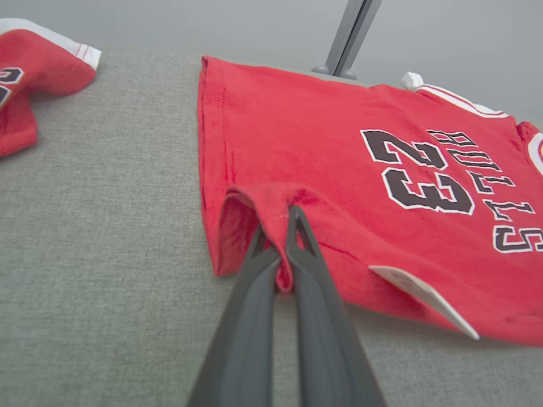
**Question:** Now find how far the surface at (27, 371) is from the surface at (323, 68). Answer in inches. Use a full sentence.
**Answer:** Between the surface at (323, 68) and the surface at (27, 371), the distance is 25.7in.

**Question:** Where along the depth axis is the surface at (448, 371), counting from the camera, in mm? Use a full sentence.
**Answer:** The distance between the lens and the surface at (448, 371) is 148mm.

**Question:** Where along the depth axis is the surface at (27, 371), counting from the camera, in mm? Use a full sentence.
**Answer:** The z-distance from the camera to the surface at (27, 371) is 120mm.

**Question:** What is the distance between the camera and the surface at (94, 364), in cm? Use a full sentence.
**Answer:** The surface at (94, 364) is at a depth of 12.5cm.

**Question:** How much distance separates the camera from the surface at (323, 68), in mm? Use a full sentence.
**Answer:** The estimated depth of the surface at (323, 68) from the camera is 606mm.

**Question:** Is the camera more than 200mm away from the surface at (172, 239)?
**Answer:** No

